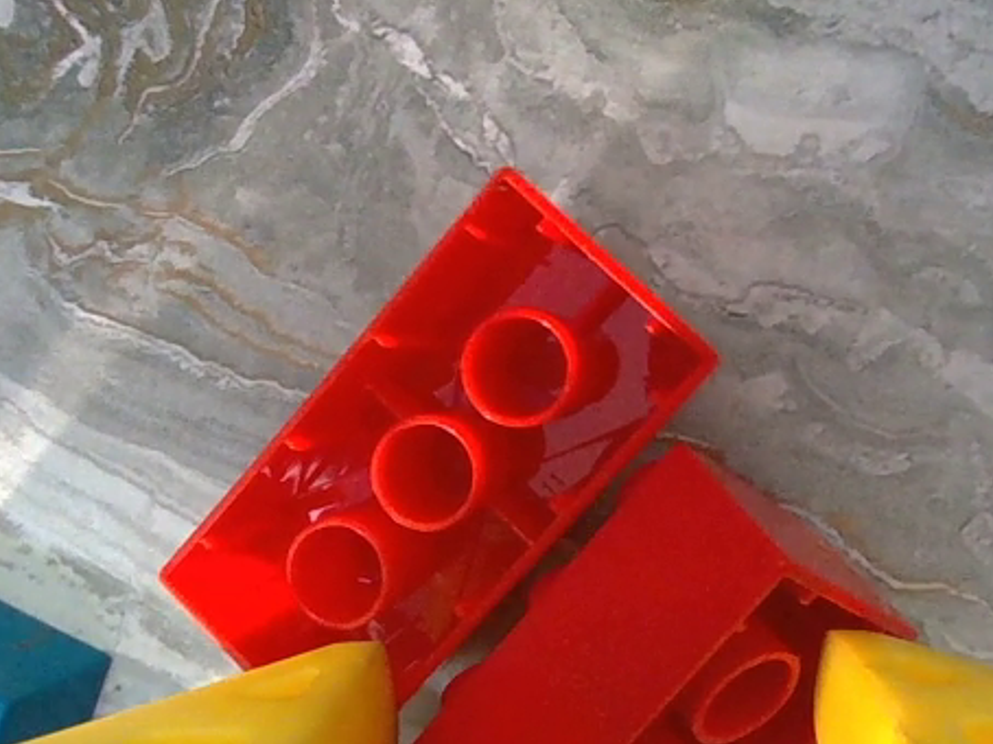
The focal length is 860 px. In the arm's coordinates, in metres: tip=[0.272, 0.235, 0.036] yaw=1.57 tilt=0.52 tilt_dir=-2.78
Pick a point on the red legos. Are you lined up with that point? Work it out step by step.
Red legos: pixel (442, 432)
Going straight down, the gripper lands at: (607, 679)
Error right in the picture ≈ -0.019 m
Error up in the picture ≈ 0.027 m
Picture right, in the arm's axes = (cos(yaw), sin(yaw)) = (cos(1.57), sin(1.57)) = (0.001, 1.000)
Picture up, in the arm's axes = (-sin(yaw), cos(yaw)) = (-1.000, 0.001)
Move = error right · picture right + error up · picture up = -0.019 · (0.001, 1.000) + 0.027 · (-1.000, 0.001) = (-0.027, -0.019) m
Target = tip + move = (0.272, 0.235) + (-0.027, -0.019) = (0.245, 0.216) m
Length of the move = √((-0.027)² + (-0.019)²) = 0.033 m
Lined up (within 0.02 m)? 0.033 ≥ 0.02, so no
